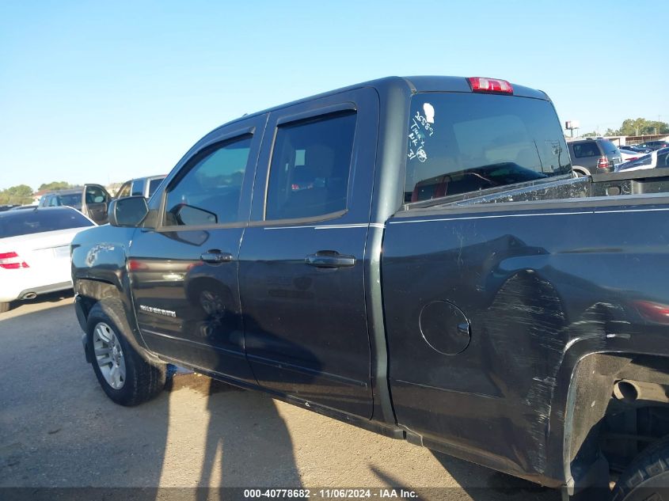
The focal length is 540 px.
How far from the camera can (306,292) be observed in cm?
257

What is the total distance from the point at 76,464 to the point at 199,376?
4.98 feet

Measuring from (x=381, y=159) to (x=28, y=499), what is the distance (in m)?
2.86

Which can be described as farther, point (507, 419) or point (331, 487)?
point (331, 487)

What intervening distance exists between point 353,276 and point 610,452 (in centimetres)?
127

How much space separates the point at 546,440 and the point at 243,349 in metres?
1.71

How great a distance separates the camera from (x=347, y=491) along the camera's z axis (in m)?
2.96

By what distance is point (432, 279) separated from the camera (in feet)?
6.89

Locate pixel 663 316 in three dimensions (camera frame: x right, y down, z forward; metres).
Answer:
(0.98, 0.19, 1.59)

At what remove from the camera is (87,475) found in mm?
3373

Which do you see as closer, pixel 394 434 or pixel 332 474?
pixel 394 434

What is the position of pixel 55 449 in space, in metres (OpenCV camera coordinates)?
(-1.96, 1.39, 3.76)

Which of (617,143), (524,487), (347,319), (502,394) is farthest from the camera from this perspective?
(617,143)

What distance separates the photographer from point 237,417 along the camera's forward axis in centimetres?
402

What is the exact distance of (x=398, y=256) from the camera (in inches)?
87.4

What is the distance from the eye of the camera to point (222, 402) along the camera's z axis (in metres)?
4.34

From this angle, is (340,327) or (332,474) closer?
(340,327)

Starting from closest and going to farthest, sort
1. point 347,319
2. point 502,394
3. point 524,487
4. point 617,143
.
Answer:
1. point 502,394
2. point 347,319
3. point 524,487
4. point 617,143

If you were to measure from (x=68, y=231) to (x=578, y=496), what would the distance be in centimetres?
807

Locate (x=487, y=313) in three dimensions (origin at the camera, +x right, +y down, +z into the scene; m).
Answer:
(0.56, 0.23, 1.96)

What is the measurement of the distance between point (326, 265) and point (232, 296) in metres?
0.79

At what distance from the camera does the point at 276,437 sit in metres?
3.66

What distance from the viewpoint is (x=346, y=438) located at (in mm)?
3586
